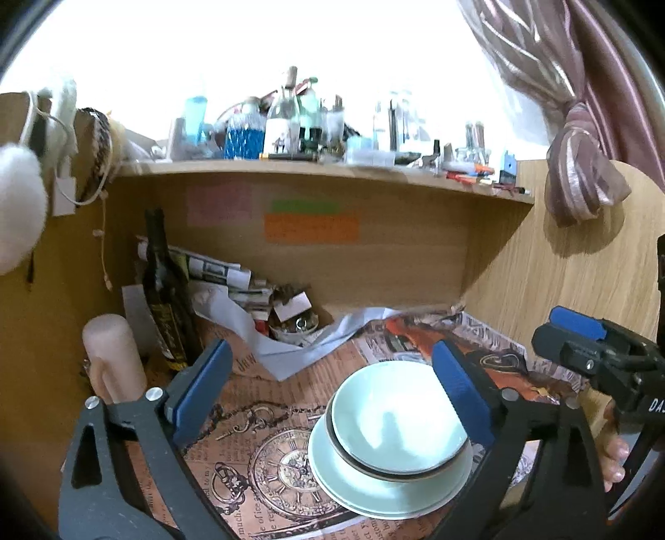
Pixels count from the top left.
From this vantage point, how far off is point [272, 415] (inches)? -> 12.0 in
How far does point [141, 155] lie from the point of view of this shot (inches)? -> 10.5 in
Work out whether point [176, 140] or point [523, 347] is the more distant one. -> point [523, 347]
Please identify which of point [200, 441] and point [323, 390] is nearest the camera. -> point [200, 441]
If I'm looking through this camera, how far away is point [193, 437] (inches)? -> 2.4 in
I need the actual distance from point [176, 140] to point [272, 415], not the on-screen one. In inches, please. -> 16.4 in
